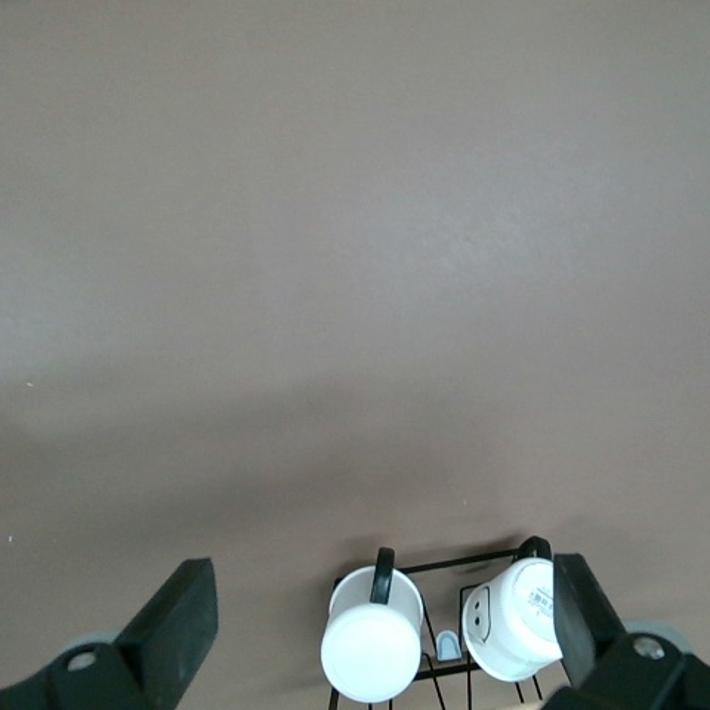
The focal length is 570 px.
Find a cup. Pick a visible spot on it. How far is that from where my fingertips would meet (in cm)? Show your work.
Where the fingertips would meet: pixel (386, 565), depth ≈ 16.4 cm
Cup: pixel (376, 607), depth ≈ 49.8 cm
Forward = object depth - fingertip depth = 49.8 - 16.4 = 33.4 cm
Right of the fingertips ≈ -3.1 cm
Down from the fingertips ≈ 15.8 cm
Total distance = √(forward² + right² + down²) = √(33.4² + (-3.1)² + 15.8²) = 37.1 cm
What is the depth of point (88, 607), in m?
0.62
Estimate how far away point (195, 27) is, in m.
0.57
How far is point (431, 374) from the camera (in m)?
0.62
